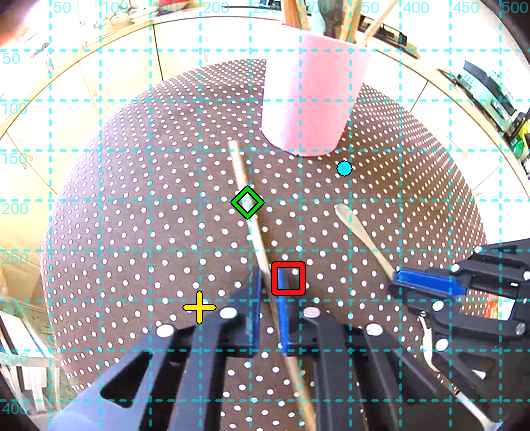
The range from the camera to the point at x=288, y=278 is 12 centimeters.
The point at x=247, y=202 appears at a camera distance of 14 centimeters.
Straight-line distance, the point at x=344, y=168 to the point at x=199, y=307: 16 centimeters.
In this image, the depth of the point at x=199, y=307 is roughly 11 centimeters.
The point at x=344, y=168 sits 17 centimeters from the camera.
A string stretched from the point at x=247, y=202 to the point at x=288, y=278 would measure 6 centimeters.
